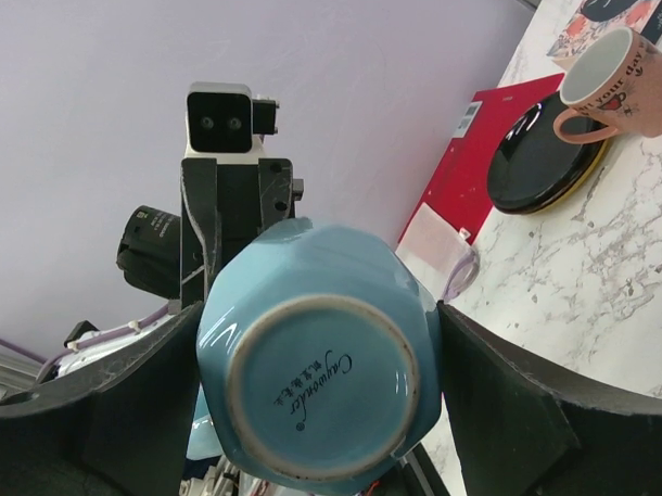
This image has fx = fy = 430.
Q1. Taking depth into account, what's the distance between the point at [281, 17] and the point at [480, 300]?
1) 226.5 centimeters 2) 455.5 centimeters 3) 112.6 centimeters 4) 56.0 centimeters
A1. 4

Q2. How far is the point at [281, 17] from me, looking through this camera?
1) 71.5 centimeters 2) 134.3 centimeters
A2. 1

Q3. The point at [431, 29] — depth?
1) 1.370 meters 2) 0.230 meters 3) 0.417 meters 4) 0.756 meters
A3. 4

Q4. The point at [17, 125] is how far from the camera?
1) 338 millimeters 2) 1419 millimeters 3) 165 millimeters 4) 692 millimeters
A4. 4

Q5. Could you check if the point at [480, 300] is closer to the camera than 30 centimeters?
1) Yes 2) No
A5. 2

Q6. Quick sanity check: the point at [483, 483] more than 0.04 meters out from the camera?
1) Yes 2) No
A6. 1

